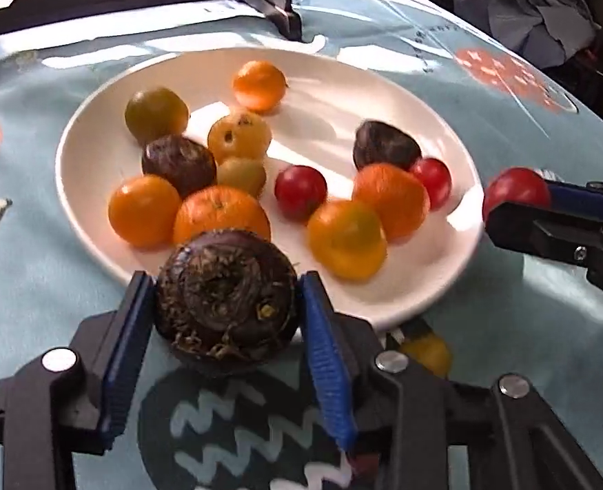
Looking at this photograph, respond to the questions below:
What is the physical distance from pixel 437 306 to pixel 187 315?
0.16 m

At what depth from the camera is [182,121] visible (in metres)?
0.25

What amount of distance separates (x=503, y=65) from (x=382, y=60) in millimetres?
169

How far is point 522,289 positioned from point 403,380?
19.4 centimetres

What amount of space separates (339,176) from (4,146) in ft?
0.76

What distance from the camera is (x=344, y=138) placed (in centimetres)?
29.8

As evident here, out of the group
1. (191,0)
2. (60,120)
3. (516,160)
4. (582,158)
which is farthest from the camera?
(191,0)

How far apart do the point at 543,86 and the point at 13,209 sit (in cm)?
55.3

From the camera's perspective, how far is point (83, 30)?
0.36 m

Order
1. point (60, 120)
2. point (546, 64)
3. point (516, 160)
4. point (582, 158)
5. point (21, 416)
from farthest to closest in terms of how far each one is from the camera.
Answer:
point (546, 64)
point (582, 158)
point (516, 160)
point (60, 120)
point (21, 416)

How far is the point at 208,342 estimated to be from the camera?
4.16 inches

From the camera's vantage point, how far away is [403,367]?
8.4cm

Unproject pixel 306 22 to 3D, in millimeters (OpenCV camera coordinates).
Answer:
(13, -255, 444)

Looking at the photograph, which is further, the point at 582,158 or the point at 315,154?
the point at 582,158

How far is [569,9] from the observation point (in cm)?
89.4

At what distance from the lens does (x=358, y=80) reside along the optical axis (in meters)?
0.32

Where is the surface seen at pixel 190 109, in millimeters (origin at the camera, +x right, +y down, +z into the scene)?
(-80, -99, 291)

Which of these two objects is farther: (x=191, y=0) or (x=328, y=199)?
(x=191, y=0)

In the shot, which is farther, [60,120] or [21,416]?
[60,120]

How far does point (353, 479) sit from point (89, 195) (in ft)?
0.62

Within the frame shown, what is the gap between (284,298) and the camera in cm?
11.6

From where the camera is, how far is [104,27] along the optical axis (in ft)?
1.22

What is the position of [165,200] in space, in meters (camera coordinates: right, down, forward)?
(-0.064, -0.020, 0.193)
